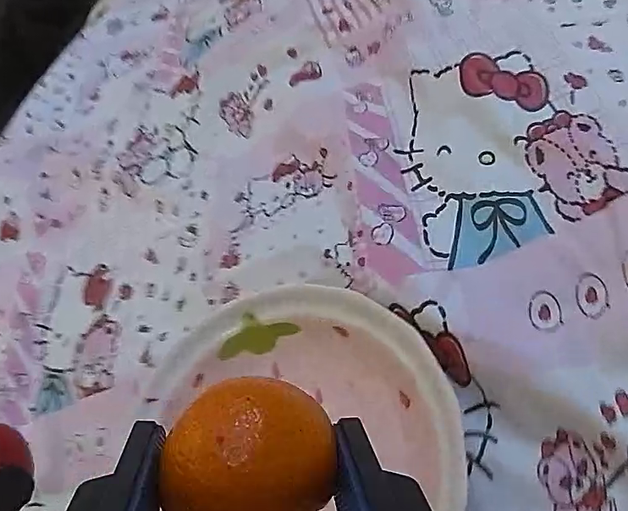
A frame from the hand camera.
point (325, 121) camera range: 33 centimeters
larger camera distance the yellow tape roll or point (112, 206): not in view
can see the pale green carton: nope
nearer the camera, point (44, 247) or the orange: the orange
